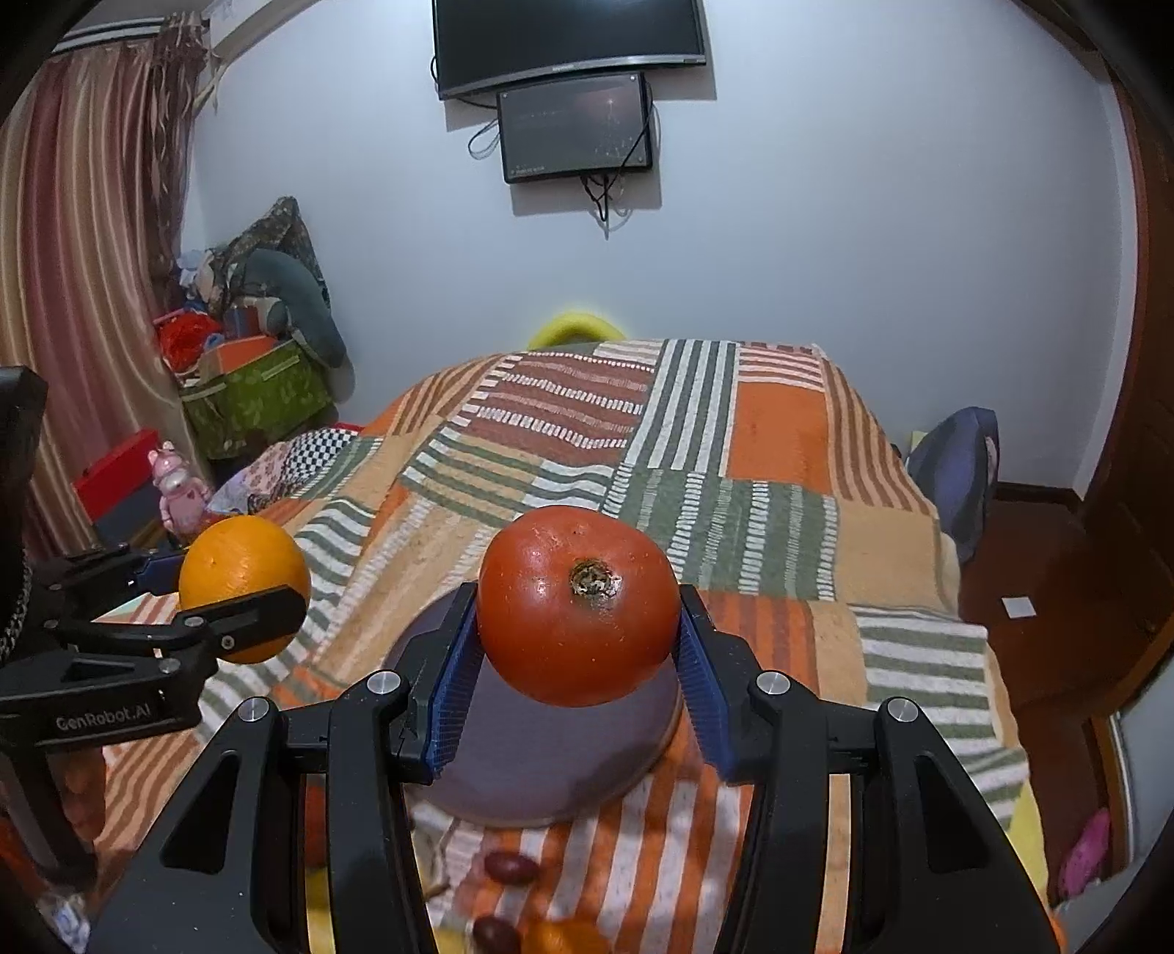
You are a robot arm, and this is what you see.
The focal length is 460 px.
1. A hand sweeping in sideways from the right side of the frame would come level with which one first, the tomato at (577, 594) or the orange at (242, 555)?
The tomato
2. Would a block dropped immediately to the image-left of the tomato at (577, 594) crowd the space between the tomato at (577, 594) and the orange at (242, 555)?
Yes
